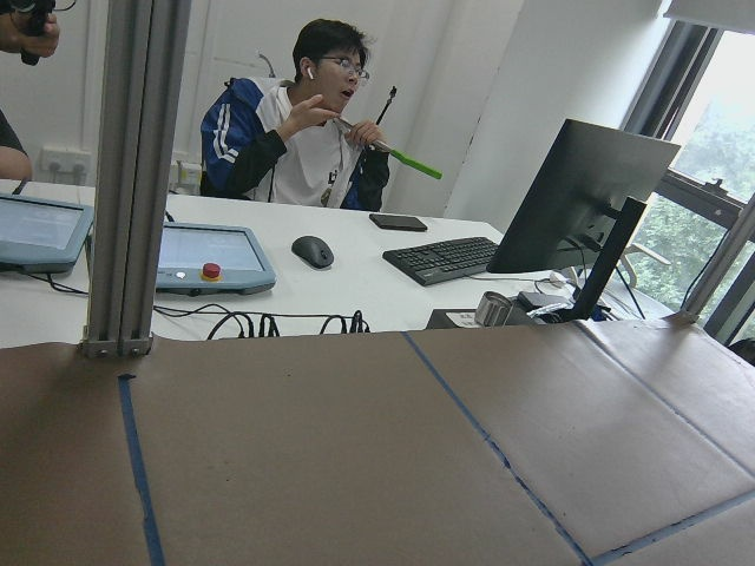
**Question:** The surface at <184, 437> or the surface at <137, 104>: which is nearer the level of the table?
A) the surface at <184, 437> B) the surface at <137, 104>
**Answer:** A

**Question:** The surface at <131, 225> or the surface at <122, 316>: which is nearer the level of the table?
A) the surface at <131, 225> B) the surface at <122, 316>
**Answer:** B

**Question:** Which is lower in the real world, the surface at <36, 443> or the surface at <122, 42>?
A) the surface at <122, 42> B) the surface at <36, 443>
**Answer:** B

